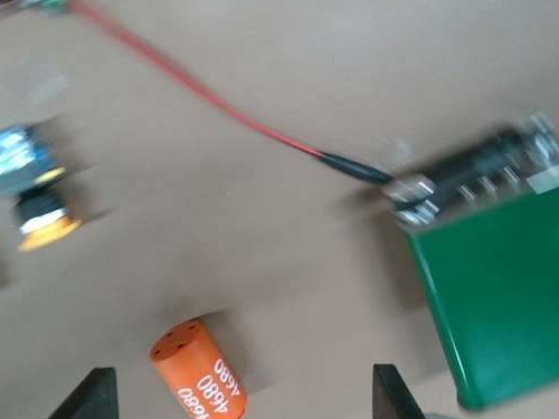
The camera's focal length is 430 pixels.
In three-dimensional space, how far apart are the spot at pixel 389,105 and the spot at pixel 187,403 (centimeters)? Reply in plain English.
As the crow flies, the spot at pixel 389,105 to the spot at pixel 187,403 is 26.5 cm.
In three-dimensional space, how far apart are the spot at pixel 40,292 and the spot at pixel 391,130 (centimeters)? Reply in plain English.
As the crow flies, the spot at pixel 40,292 to the spot at pixel 391,130 is 29.4 cm.
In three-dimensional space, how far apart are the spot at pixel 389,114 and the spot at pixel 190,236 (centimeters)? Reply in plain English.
As the crow flies, the spot at pixel 389,114 to the spot at pixel 190,236 is 17.2 cm.
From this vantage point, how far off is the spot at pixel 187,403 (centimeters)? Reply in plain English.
The spot at pixel 187,403 lies at roughly 32.1 cm from the camera.
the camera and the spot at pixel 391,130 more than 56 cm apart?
No
